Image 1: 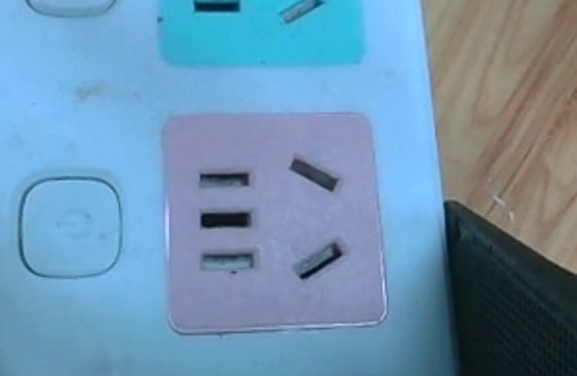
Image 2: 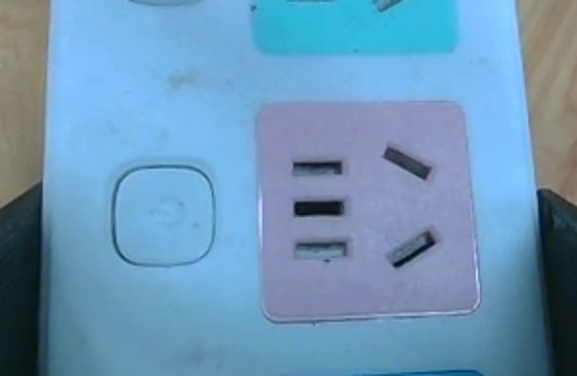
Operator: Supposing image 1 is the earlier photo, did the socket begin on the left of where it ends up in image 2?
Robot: yes
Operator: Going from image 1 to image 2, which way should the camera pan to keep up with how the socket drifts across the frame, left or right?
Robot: right
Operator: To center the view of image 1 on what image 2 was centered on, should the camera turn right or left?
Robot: left
